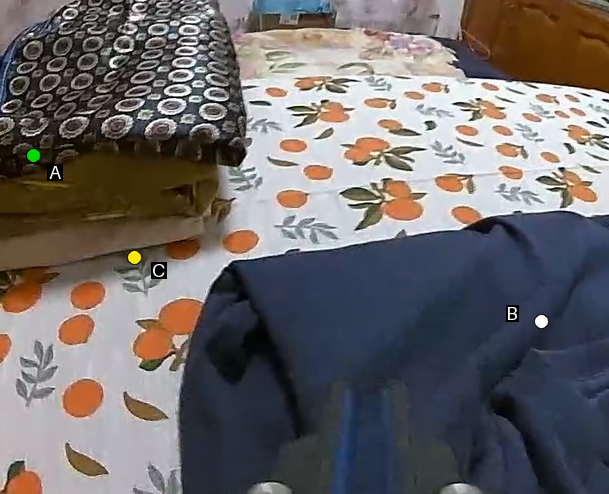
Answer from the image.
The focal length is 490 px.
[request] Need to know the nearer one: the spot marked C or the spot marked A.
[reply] The spot marked A.
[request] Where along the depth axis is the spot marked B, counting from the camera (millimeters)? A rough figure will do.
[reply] 204 mm.
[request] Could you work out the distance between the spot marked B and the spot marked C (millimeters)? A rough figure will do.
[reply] 217 mm.
